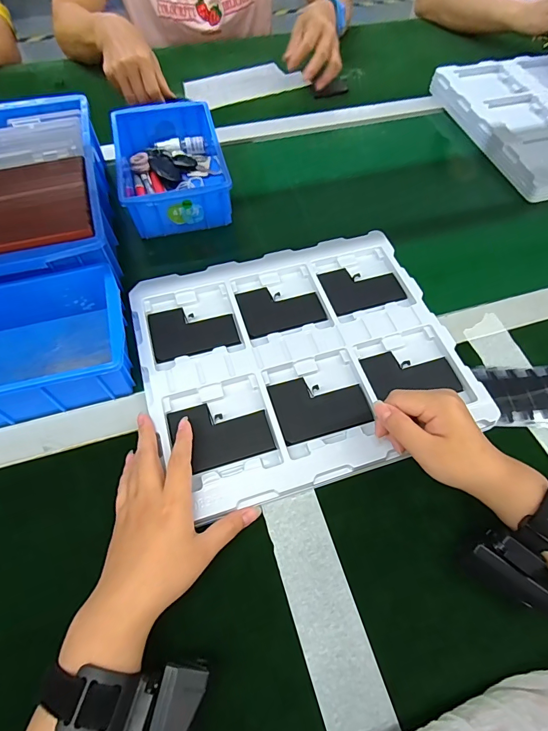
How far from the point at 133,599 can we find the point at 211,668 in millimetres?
85

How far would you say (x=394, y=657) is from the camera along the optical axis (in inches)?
11.52

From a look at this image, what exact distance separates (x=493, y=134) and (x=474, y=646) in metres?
0.696

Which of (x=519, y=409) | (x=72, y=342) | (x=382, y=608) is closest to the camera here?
(x=382, y=608)

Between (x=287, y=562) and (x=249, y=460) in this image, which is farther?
(x=249, y=460)

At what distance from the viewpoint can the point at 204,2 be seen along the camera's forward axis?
34.85 inches

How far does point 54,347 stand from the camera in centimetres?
44.9

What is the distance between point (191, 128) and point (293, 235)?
25.0 cm

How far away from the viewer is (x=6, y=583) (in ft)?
1.089

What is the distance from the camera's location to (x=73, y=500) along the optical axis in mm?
365

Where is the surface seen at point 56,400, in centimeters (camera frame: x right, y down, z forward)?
(-20.9, 3.6, 39.4)

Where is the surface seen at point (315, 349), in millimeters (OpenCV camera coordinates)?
(45, -15, 422)

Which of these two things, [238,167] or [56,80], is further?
[56,80]

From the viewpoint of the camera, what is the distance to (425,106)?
0.729 m

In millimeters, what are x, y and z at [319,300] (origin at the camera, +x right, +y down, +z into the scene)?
(54, -74, 463)

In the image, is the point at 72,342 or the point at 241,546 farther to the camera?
the point at 72,342

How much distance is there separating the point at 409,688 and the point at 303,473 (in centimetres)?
17.9

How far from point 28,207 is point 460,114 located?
2.213 ft

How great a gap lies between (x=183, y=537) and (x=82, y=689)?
103 mm

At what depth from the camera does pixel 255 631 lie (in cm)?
30.3

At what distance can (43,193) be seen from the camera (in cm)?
47.8

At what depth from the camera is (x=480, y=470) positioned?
0.975 feet

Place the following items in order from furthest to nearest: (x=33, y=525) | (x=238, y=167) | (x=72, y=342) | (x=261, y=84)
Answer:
(x=261, y=84)
(x=238, y=167)
(x=72, y=342)
(x=33, y=525)
